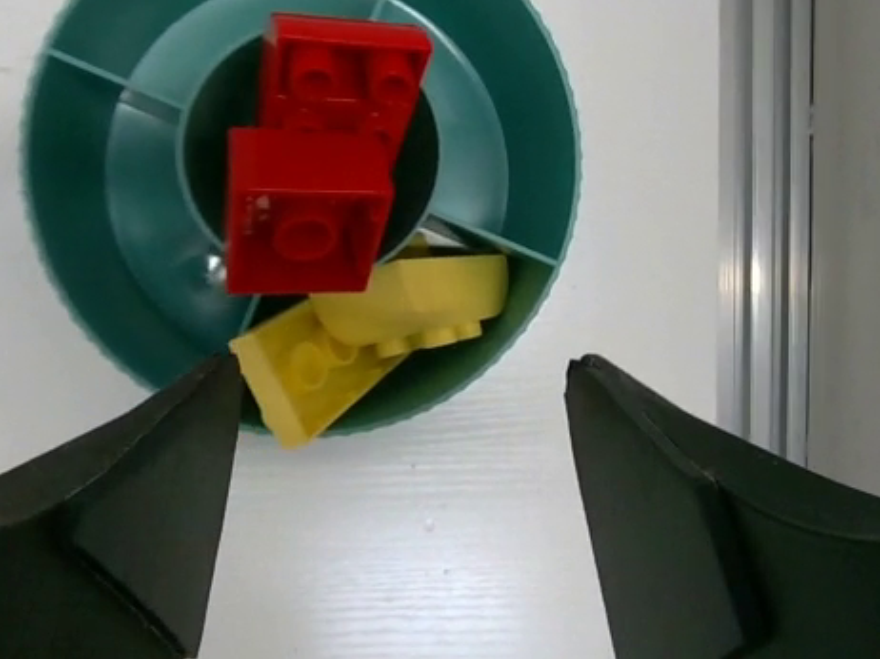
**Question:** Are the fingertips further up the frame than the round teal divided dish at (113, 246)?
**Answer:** No.

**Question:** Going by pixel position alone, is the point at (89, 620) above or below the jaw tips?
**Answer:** In the picture, the point at (89, 620) is below the jaw tips.

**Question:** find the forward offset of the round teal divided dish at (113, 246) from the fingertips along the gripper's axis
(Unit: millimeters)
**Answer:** 86mm ahead.

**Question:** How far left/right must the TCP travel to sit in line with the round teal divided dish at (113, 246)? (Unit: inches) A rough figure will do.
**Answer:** For the round teal divided dish at (113, 246): 4in to the left.

